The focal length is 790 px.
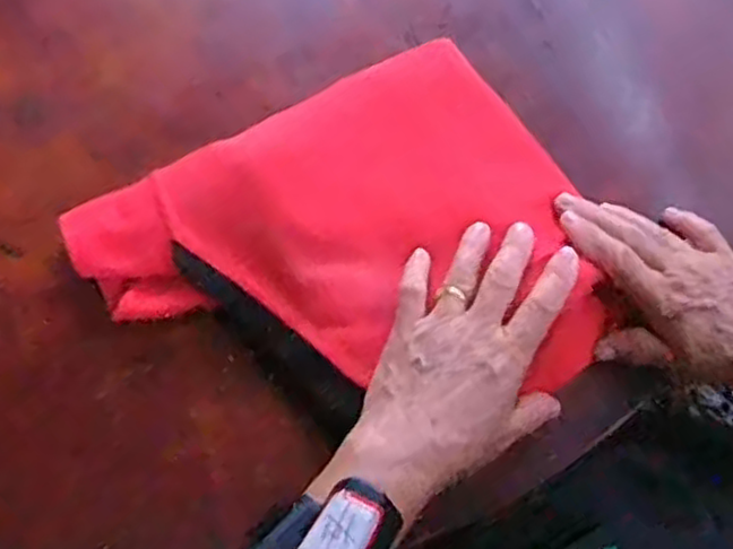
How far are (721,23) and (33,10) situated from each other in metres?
0.504

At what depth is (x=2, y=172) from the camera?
21.07 inches

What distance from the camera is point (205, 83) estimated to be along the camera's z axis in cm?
56.3

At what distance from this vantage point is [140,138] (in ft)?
1.806

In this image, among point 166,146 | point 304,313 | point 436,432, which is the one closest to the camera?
point 436,432

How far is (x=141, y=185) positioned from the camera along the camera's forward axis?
50.0cm

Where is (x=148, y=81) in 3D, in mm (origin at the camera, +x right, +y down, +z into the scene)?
(-153, -136, 564)

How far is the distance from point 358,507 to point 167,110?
0.337 m

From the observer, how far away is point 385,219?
0.483m

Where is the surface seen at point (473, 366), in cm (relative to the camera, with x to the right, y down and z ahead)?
(5.6, 4.8, 41.3)

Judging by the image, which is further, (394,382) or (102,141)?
(102,141)

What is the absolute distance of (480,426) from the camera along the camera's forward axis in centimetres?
40.3

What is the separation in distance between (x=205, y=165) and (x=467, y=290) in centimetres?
18.1

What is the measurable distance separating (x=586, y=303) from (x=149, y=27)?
0.363m

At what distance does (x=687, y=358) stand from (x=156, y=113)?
381 mm

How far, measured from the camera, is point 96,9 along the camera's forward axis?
1.901 ft

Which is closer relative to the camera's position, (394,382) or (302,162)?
(394,382)

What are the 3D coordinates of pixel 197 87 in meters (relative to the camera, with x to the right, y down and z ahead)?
(-0.119, -0.132, 0.562)

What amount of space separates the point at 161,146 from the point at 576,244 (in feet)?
0.939

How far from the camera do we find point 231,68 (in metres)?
0.565

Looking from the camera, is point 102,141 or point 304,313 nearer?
point 304,313

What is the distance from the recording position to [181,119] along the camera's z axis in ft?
1.821

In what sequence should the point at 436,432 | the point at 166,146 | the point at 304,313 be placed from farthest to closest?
the point at 166,146 → the point at 304,313 → the point at 436,432
